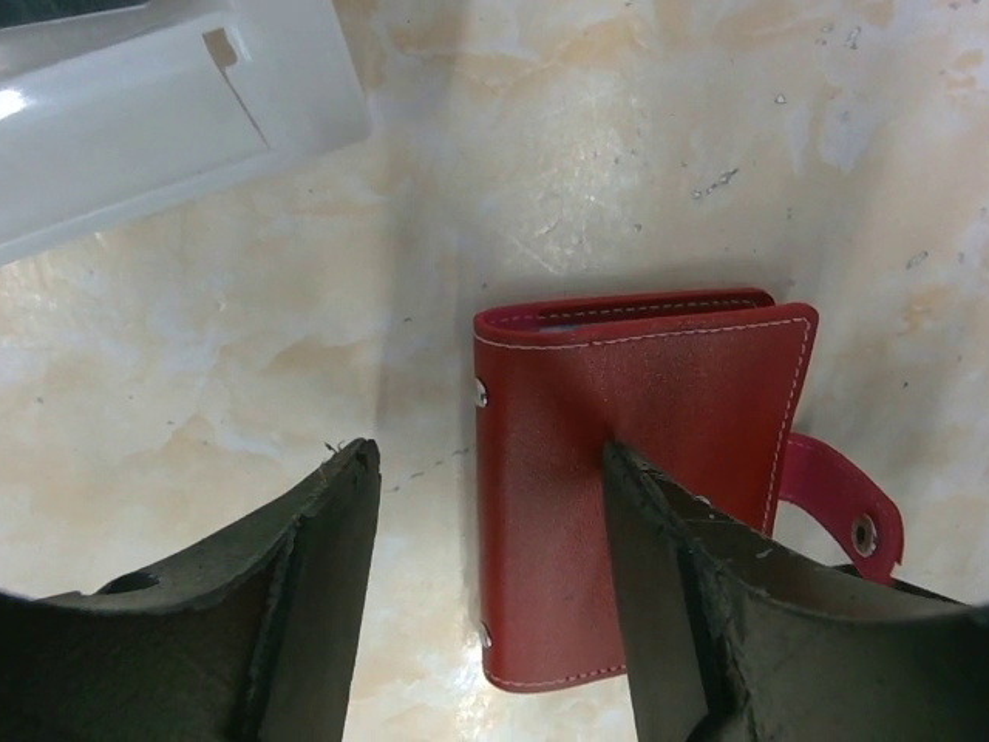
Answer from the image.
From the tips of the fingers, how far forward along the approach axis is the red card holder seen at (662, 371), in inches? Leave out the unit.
0.5
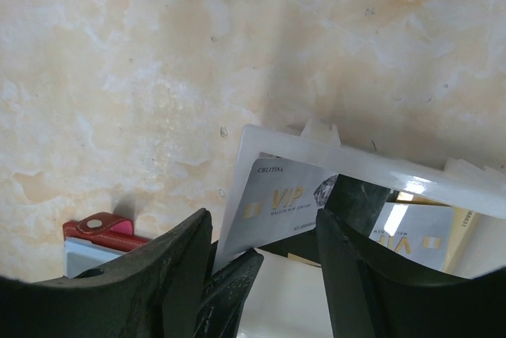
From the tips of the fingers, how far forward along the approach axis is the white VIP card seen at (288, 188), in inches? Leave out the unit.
0.7
